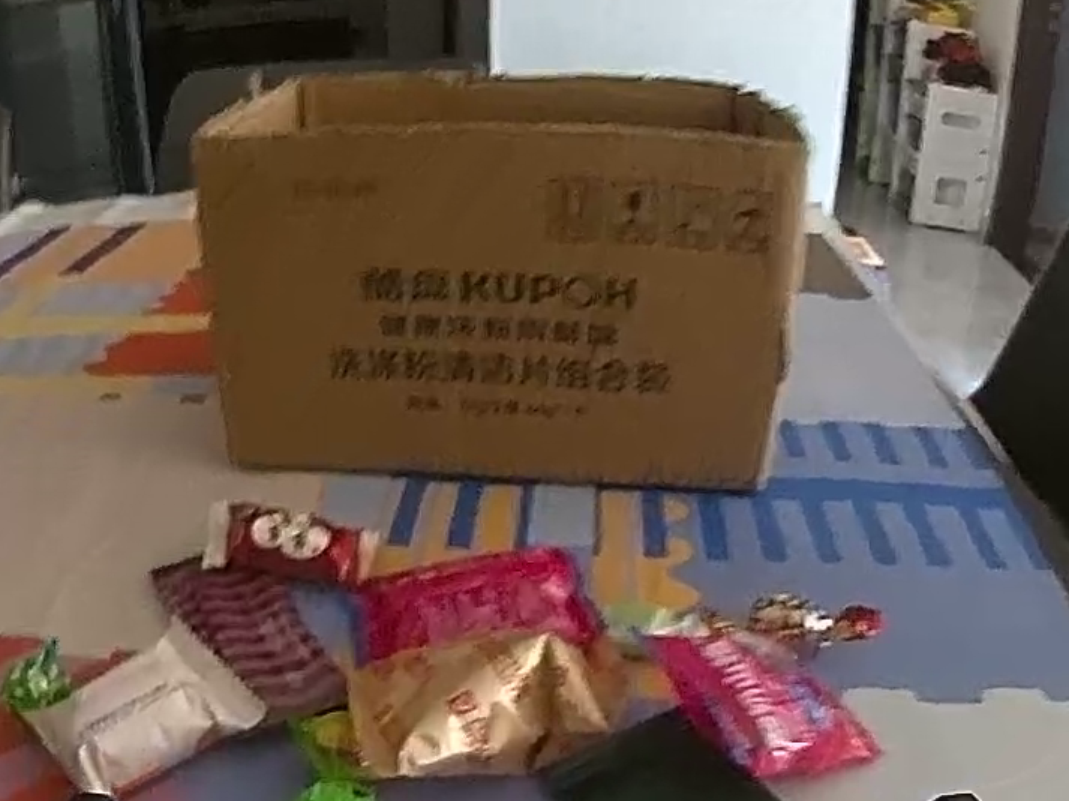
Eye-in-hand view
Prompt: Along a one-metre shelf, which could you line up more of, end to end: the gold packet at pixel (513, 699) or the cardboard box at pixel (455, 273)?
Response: the gold packet

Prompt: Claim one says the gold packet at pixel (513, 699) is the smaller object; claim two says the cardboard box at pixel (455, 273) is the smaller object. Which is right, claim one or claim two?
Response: claim one

